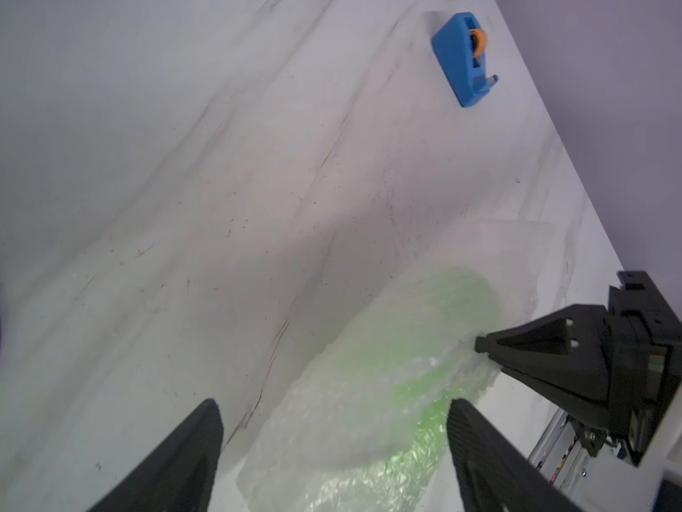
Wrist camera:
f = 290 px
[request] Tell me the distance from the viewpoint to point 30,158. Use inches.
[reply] approx. 9 inches
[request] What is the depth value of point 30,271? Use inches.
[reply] approx. 8 inches
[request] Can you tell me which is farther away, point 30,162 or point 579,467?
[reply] point 579,467
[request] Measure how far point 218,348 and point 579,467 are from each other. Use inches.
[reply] approx. 22 inches
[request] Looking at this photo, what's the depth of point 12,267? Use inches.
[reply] approx. 8 inches
